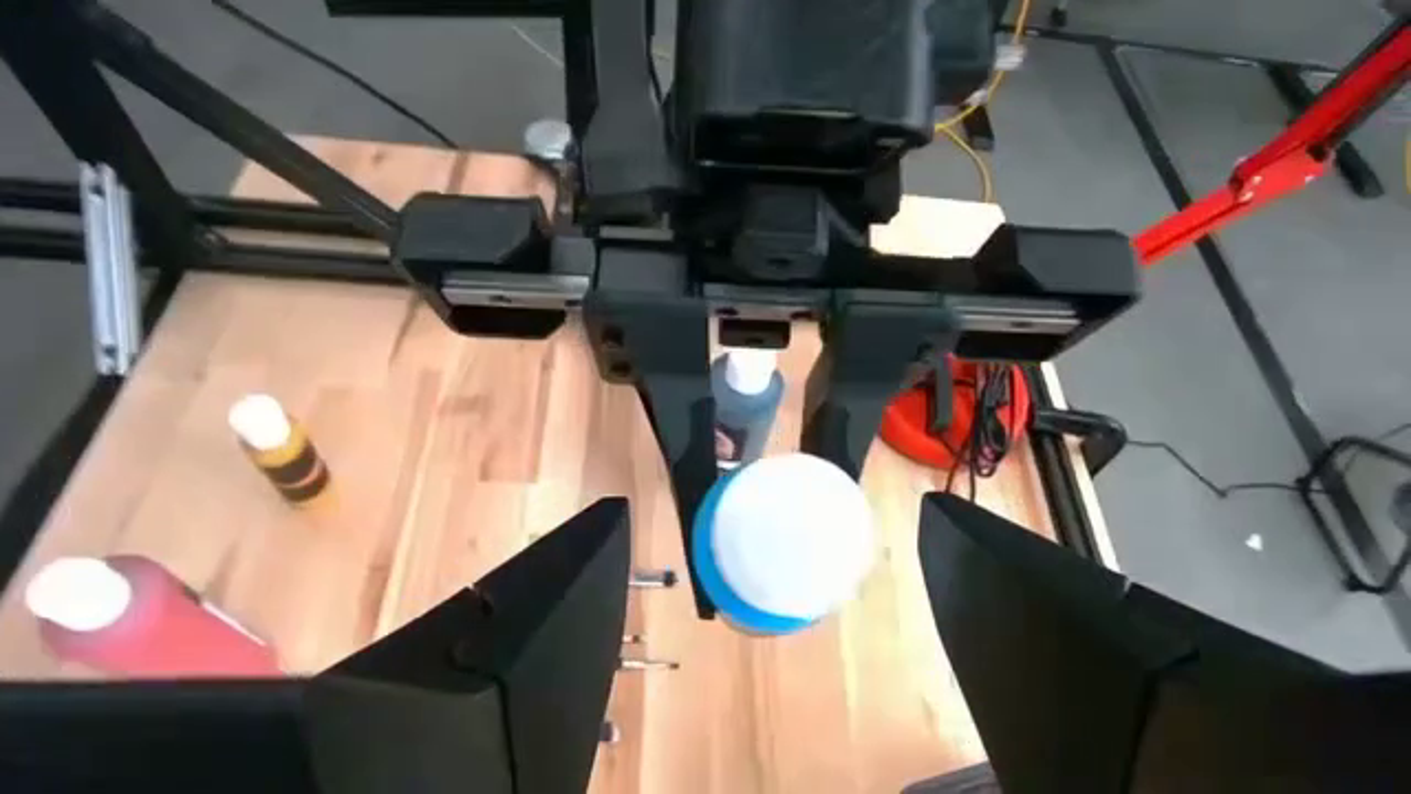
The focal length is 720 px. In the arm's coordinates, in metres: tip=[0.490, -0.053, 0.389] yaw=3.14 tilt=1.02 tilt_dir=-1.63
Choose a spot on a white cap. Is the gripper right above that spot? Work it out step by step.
White cap: at (80, 592)
Where the gripper would land: (779, 548)
Gap right in the image: about -0.268 m
Gap up in the image: about 0.069 m (measured in the arm's xy plane; from this camera angle, the point appears below the landing spot)
Image right, in the arm's axes = (cos(yaw), sin(yaw)) = (cos(3.14), sin(3.14)) = (-1.000, 0.002)
Image up, in the arm's axes = (-sin(yaw), cos(yaw)) = (-0.002, -1.000)
Move = gap right * image right + gap up * image up = -0.268 * (-1.000, 0.002) + 0.069 * (-0.002, -1.000) = (0.268, -0.070) m
New position = tip + move = (0.490, -0.053) + (0.268, -0.070) = (0.758, -0.123) m
Length of the move = sqrt(0.268^2 + (-0.070)^2) = 0.277 m
Lined up (within 0.02 m)? 0.277 >= 0.02, so no
